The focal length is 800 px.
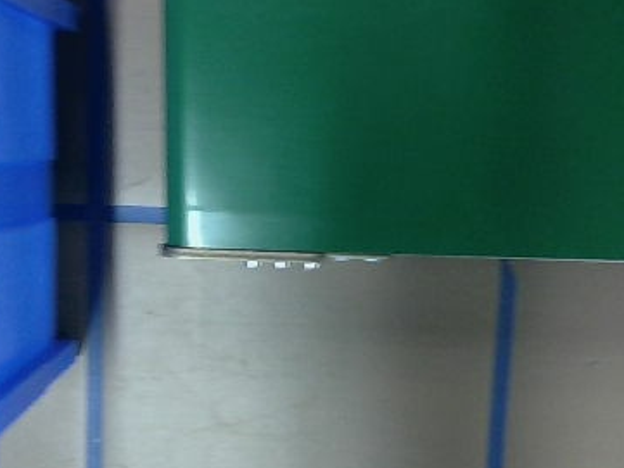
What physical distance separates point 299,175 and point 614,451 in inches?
10.23

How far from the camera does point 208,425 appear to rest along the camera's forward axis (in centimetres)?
47.7

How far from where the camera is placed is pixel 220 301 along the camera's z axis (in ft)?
1.538

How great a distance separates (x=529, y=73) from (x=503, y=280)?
13.2 cm

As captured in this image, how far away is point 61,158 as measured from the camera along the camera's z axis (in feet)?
1.496

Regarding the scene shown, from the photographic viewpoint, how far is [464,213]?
0.395m

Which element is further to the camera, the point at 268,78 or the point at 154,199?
the point at 154,199

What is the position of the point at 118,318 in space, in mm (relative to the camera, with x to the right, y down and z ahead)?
(-114, 50, 469)

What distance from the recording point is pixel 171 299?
0.468 m

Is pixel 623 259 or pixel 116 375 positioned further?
pixel 116 375

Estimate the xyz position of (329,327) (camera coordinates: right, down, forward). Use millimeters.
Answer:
(10, 55, 471)

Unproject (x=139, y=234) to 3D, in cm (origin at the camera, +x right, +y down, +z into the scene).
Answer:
(-10.1, 0.0, 46.3)

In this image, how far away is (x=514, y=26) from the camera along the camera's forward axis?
387 millimetres

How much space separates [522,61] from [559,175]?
0.190 ft

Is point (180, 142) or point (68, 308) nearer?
point (180, 142)

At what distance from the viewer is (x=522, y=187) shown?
0.395 metres

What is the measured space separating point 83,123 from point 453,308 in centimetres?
23.9

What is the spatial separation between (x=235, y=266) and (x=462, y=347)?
0.141 metres

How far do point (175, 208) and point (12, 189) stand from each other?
0.077m

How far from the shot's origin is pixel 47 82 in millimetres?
432

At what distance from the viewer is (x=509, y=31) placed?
0.387 meters
